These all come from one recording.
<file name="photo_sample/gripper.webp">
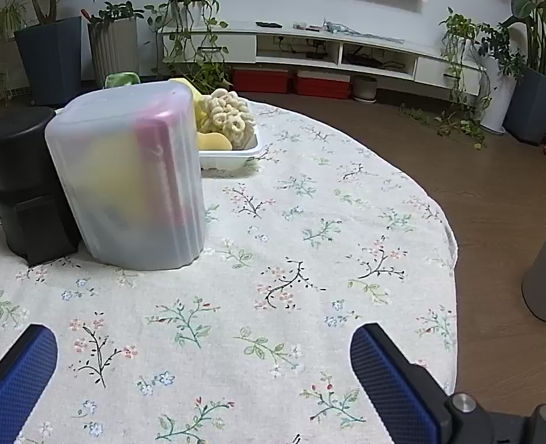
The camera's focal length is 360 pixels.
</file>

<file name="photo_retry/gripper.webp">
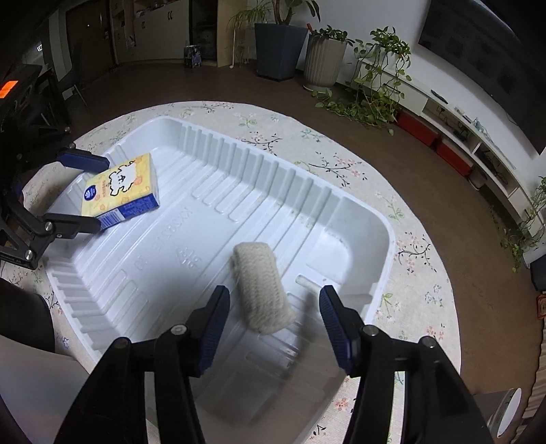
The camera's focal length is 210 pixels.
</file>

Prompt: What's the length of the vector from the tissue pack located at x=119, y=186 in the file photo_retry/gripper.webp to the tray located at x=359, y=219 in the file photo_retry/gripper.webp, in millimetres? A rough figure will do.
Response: Approx. 195 millimetres.

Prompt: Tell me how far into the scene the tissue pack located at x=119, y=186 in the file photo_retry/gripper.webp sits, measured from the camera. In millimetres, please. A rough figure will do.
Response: Approx. 136 millimetres.

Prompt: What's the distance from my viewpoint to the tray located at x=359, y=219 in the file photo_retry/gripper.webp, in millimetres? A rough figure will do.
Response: Approx. 150 millimetres.

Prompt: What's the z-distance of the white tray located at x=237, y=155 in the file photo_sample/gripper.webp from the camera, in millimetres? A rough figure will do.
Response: Approx. 374 millimetres.

